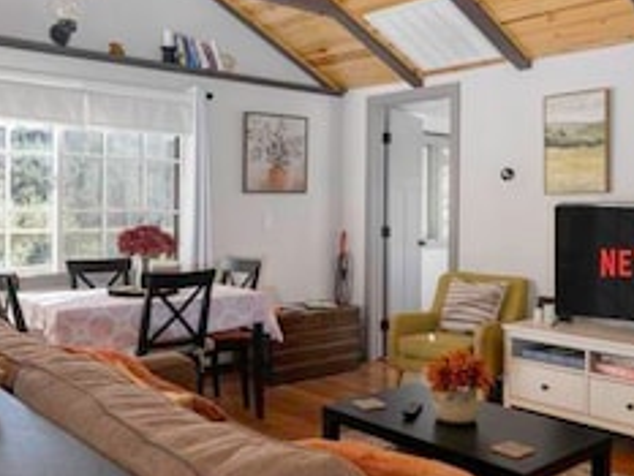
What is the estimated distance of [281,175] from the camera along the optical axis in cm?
578

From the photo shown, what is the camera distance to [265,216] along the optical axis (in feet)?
18.7

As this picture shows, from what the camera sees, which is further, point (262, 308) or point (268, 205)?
point (268, 205)

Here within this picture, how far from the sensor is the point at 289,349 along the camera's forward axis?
511 centimetres

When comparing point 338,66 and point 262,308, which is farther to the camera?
point 338,66

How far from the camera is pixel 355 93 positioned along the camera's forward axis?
6049 mm

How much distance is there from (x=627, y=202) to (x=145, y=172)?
3179 millimetres

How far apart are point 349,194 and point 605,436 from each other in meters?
3.71

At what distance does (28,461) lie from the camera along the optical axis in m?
1.14

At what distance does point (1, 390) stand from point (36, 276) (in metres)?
3.19

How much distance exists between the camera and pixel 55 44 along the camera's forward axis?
4.50 meters

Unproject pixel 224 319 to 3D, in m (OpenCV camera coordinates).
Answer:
(-0.52, 0.45, 4.10)

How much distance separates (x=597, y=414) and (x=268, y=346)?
6.85ft

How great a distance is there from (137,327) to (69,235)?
1393 millimetres

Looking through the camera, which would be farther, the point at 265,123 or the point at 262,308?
the point at 265,123

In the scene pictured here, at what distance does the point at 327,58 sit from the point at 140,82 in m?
1.55

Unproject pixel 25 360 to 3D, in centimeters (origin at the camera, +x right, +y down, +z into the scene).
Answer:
(-67, 28, 170)

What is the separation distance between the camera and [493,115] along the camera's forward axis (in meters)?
4.98

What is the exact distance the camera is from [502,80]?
4930 mm

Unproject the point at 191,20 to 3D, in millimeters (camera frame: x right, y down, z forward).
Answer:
(-912, -1604, 5248)

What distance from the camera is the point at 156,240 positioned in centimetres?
408
